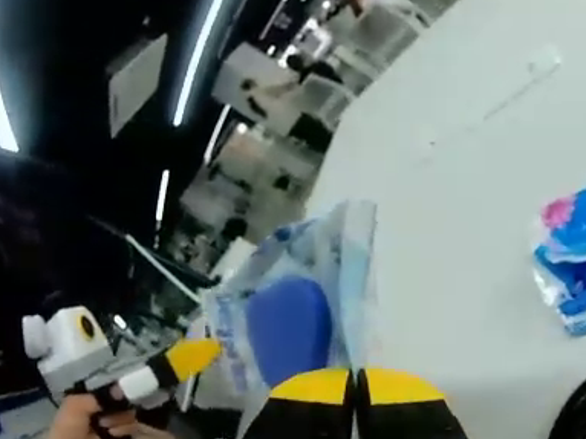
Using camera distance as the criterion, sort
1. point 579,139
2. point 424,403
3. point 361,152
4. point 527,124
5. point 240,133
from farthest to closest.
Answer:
1. point 240,133
2. point 361,152
3. point 527,124
4. point 579,139
5. point 424,403

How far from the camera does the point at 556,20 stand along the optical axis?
274 mm

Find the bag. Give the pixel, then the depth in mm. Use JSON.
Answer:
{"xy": [289, 311], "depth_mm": 159}

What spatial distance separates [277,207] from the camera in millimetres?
4781

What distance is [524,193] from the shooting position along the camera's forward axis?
0.250 meters

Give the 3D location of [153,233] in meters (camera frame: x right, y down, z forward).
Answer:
(-2.401, 0.239, 5.189)

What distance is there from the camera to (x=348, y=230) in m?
0.122

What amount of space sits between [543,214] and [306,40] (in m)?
3.611

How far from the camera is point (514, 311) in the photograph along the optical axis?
0.207 m

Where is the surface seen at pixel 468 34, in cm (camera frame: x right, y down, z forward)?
(34.5, -38.6, 51.2)

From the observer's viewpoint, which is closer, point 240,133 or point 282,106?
point 282,106

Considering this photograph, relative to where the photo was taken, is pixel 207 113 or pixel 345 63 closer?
pixel 345 63

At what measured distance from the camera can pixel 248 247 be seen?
216.7 centimetres

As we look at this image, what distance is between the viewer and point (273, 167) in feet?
15.387

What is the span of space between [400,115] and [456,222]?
0.391 meters

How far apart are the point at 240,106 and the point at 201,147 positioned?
0.904 meters

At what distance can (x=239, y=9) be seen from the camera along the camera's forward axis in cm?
417.9

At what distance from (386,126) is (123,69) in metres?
2.789
